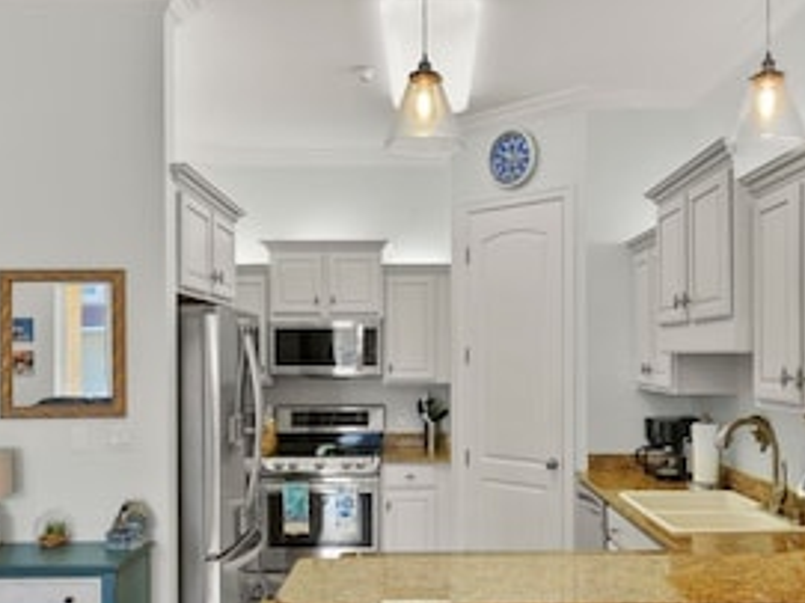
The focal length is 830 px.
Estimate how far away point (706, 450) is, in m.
3.617
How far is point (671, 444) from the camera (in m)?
4.094
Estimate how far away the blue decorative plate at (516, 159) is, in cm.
465.6
